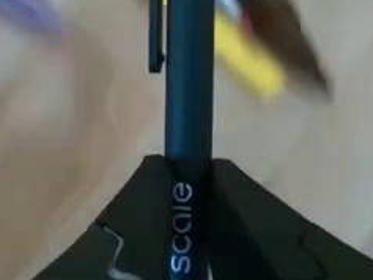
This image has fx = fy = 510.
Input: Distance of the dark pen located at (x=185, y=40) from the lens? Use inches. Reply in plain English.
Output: Roughly 3.9 in.
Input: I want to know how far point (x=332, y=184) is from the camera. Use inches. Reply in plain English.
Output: It's 7.8 in away.
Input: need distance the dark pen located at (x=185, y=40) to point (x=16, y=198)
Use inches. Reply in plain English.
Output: Somewhere around 3.1 in.
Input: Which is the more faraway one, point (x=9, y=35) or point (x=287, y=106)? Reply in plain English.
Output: Point (x=287, y=106) is the more distant one.
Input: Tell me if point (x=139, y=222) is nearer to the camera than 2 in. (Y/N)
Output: N
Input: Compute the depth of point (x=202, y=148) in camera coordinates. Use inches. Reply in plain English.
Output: Estimated at 4.0 in.
